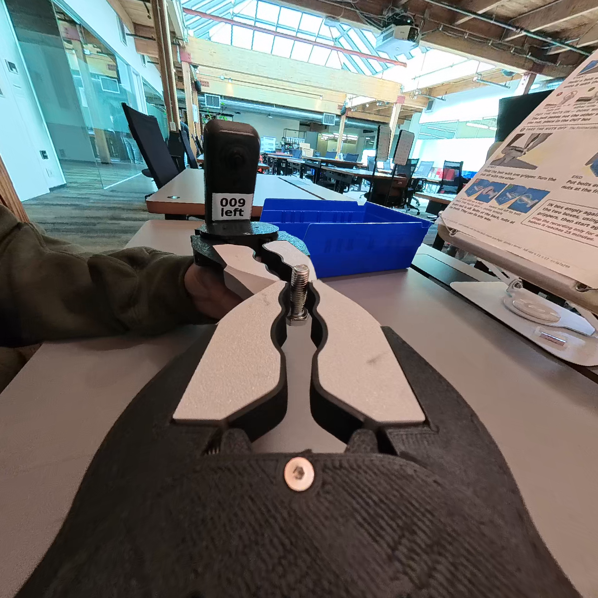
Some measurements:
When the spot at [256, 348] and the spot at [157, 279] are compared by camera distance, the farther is the spot at [157, 279].
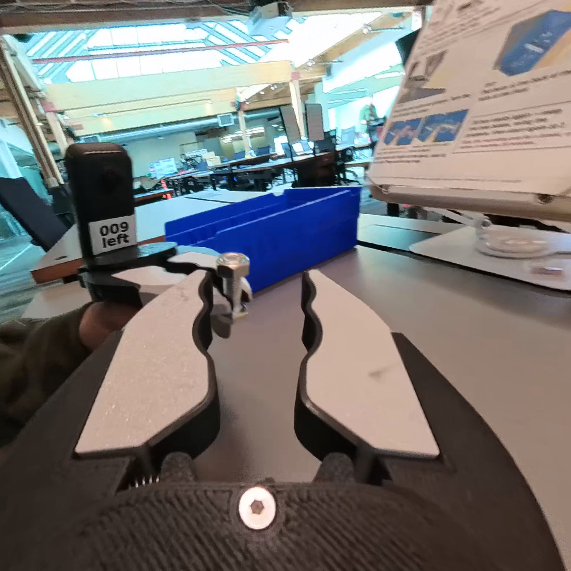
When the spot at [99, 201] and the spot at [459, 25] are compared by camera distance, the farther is the spot at [459, 25].
